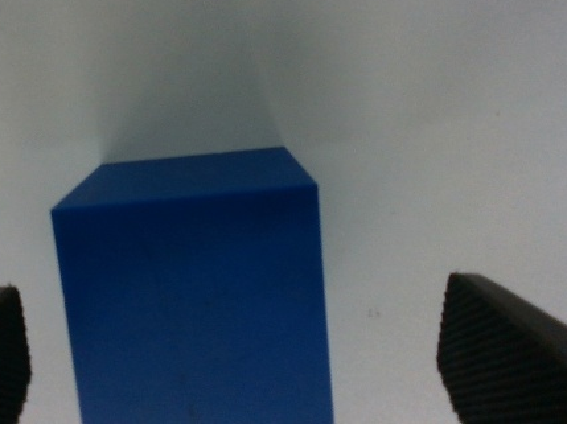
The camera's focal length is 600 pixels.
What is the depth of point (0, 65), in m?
0.16
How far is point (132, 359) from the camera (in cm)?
12.2
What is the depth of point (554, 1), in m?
0.16
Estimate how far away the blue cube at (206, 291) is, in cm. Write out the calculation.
Actual span ≈ 5.3 cm
Edge pixels: (65, 301), (322, 284)
Span in the image = sqrt((322 - 65)^2 + (301 - 284)^2) = 258 px
Depth = focal length * actual span / span in the image = 600 * 5.3 / 258 = 12.3 cm
